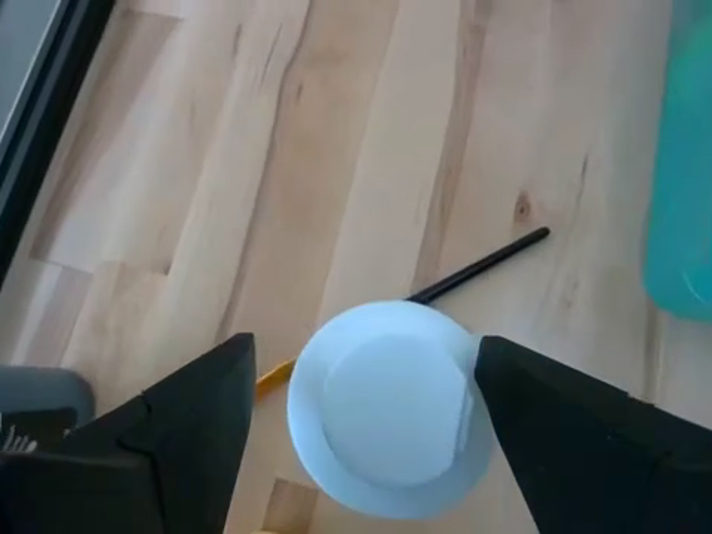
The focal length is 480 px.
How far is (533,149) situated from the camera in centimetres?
26.2

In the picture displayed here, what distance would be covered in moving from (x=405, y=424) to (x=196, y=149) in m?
0.224

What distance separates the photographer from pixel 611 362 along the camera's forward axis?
23.7 cm

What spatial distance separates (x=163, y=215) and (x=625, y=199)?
246mm

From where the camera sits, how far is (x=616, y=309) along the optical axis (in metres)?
0.242

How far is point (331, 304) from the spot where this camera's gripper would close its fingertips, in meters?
0.141

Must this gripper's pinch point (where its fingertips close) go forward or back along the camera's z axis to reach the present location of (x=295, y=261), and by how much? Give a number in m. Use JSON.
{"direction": "forward", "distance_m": 0.146}

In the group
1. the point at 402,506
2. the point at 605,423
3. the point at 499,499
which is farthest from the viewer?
the point at 499,499

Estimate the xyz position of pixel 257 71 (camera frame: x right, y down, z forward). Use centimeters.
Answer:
(-5.9, -11.5, 28.1)

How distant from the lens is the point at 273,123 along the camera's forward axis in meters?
0.273

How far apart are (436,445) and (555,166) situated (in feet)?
0.662

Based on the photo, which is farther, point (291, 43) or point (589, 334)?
point (291, 43)

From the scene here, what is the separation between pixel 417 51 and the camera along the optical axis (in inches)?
10.94

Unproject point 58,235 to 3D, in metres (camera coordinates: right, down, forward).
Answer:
(-0.172, -0.019, 0.266)

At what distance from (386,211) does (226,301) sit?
0.322ft

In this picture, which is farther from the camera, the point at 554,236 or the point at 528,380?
the point at 554,236

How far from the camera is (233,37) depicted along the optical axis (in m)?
0.287

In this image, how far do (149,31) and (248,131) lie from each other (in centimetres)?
9.8

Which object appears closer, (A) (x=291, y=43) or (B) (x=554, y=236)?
(B) (x=554, y=236)

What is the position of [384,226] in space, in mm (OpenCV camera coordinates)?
(15, -22, 257)

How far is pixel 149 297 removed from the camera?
0.838 feet

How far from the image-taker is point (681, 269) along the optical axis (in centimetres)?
20.9

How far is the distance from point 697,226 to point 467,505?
0.157 meters

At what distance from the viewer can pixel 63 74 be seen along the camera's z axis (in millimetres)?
280

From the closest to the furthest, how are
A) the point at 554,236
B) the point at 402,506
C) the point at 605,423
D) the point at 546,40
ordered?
1. the point at 605,423
2. the point at 402,506
3. the point at 554,236
4. the point at 546,40

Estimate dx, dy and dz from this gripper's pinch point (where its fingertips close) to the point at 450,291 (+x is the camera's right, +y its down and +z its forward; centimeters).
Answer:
(4.4, -0.8, 13.8)

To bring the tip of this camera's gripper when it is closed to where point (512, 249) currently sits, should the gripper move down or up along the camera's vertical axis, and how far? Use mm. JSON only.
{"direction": "up", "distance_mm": 29}
